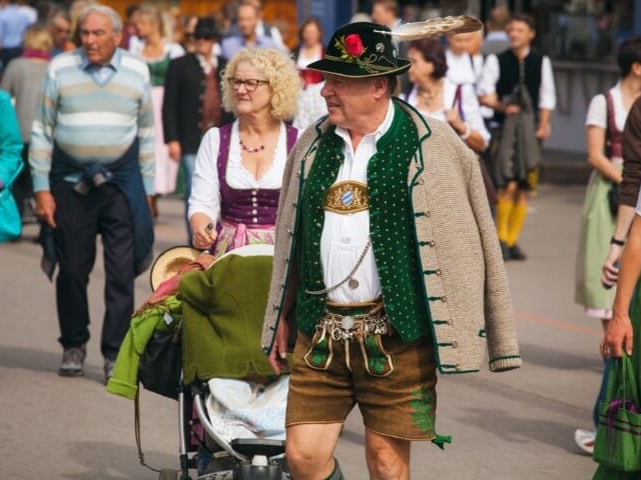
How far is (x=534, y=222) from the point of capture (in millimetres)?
31346

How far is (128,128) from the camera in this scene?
17358 millimetres

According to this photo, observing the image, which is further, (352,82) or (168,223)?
(168,223)

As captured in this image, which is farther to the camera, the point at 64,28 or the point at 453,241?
the point at 64,28

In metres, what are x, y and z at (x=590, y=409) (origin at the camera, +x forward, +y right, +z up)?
(16.41, 1.38, -0.87)

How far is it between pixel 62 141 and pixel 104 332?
1.05 m

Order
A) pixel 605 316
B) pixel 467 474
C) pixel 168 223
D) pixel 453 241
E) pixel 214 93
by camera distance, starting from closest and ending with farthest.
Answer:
pixel 453 241 → pixel 467 474 → pixel 605 316 → pixel 214 93 → pixel 168 223

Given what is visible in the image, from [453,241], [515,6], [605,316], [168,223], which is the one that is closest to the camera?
[453,241]

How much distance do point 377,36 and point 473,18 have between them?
0.33 meters

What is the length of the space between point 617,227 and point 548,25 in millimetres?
29415

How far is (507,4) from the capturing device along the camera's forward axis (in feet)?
143

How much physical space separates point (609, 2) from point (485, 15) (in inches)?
201

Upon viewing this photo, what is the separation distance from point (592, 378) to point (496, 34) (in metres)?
13.8

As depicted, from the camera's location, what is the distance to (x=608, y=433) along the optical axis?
1066 cm

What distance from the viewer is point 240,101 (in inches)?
522

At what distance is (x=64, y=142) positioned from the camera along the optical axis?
17186mm

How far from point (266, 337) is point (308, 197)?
1.88 ft

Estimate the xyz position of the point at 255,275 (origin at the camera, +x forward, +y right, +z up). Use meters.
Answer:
(11.76, -0.24, -0.13)

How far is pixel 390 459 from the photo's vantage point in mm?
9844

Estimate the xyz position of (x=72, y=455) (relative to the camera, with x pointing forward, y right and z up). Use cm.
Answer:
(1419, -110, -95)

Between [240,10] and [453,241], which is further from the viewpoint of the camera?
[240,10]

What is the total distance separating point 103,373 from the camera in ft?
58.1

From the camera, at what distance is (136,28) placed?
3306 centimetres
